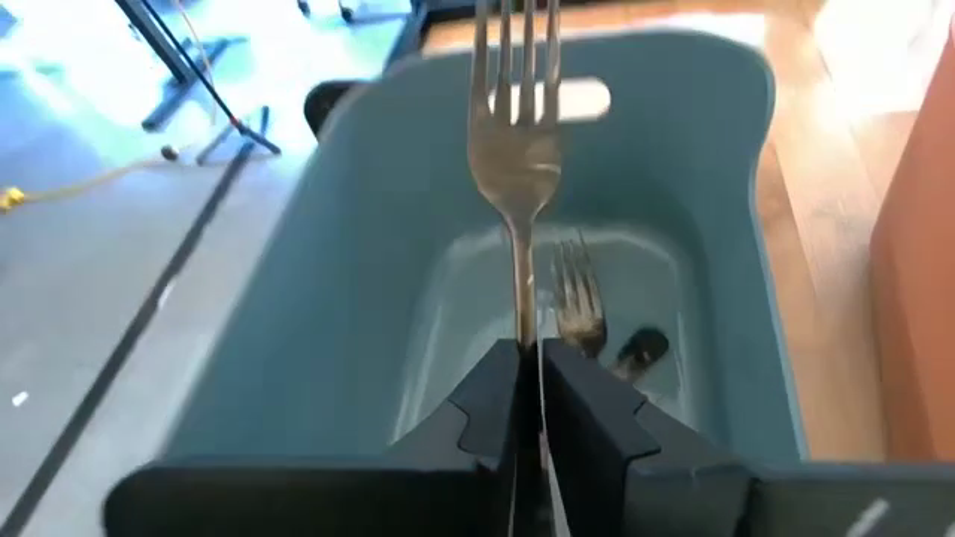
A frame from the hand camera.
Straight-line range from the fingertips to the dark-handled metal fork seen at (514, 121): 53mm.
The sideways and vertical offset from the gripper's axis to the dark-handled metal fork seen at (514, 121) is 3mm left and 50mm up.
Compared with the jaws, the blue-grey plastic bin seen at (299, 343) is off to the left.
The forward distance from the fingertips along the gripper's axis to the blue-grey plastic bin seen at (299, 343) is 65mm.
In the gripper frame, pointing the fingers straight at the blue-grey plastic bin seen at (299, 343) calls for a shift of 80mm left and 32mm down.
